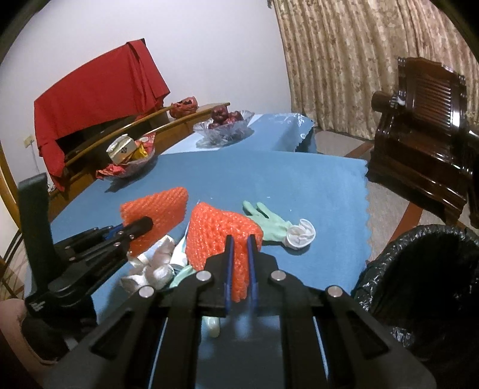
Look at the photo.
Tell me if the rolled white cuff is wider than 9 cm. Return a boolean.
false

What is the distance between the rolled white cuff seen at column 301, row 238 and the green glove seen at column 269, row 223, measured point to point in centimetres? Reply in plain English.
Somewhere around 5.4 cm.

